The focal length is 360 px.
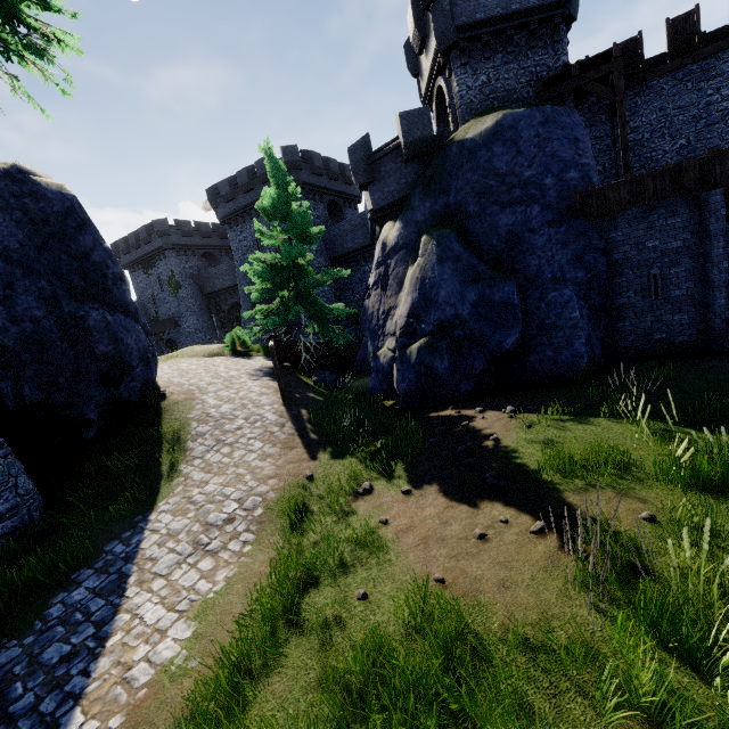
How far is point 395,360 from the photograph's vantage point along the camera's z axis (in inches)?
543

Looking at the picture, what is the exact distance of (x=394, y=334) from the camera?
14.7 m

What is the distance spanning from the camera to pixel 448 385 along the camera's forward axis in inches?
475

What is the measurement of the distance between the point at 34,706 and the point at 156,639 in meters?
1.31

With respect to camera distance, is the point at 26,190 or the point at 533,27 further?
the point at 533,27

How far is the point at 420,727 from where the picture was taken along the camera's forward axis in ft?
10.3

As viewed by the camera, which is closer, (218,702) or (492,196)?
(218,702)

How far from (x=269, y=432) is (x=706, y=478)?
371 inches

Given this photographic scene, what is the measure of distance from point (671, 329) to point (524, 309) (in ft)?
15.4

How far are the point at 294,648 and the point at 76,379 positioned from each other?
960cm

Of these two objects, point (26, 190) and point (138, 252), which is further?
point (138, 252)

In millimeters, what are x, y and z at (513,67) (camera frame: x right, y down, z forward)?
(6525, -13025, 16000)

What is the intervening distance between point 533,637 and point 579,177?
14010 mm

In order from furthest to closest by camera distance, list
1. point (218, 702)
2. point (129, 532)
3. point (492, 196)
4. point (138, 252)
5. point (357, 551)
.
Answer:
1. point (138, 252)
2. point (492, 196)
3. point (129, 532)
4. point (357, 551)
5. point (218, 702)

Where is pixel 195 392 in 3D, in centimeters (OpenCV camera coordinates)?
(-628, 104, 1354)

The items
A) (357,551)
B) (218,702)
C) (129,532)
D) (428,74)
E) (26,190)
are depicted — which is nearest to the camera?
(218,702)

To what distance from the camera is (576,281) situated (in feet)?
39.8

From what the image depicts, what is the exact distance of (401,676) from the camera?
141 inches

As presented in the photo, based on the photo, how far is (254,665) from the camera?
4285 millimetres

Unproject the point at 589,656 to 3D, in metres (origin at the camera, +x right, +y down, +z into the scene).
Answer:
(2.19, 2.85, 3.55)

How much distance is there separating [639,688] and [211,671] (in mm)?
4308

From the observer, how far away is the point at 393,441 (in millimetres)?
9711

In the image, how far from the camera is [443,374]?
39.9 feet
